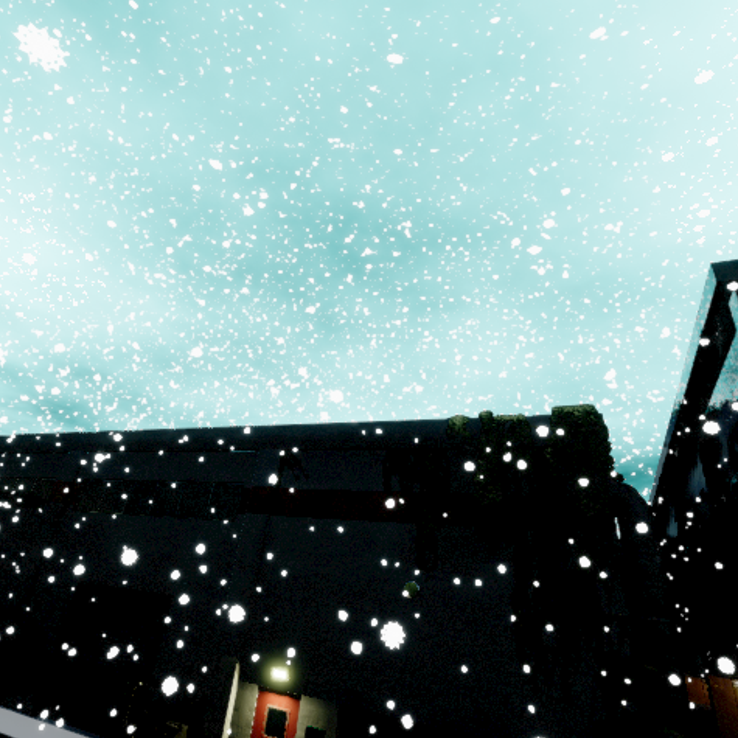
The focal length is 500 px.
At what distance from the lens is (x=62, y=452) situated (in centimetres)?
2378

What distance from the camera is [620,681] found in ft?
41.3

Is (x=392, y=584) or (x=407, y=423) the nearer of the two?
(x=392, y=584)

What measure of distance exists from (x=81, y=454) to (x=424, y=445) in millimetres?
16754

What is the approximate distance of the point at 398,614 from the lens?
15.2 metres

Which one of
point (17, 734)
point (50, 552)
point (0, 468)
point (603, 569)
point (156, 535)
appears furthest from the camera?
point (0, 468)

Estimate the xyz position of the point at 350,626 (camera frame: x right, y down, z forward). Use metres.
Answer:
(-0.65, 7.81, 15.44)

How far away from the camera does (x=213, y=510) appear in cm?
1828

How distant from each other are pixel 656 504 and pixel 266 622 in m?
30.9

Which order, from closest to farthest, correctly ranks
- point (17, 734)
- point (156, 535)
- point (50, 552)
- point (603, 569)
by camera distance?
1. point (50, 552)
2. point (603, 569)
3. point (17, 734)
4. point (156, 535)

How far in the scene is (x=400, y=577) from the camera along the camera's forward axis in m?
15.6

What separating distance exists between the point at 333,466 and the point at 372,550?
3268 millimetres

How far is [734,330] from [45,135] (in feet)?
69.1

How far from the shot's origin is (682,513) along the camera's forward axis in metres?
31.4

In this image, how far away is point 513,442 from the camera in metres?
16.1

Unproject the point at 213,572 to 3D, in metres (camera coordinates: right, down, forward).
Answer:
(-5.68, 7.35, 17.85)

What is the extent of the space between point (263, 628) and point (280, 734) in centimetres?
279

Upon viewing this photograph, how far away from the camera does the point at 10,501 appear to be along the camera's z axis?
932 inches

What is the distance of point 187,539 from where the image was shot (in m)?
18.9

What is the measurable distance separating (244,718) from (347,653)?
148 inches

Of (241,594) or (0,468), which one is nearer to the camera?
(241,594)

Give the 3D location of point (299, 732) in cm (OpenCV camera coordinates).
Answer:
(-208, 1038, 1457)

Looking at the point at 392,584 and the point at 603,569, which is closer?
the point at 603,569
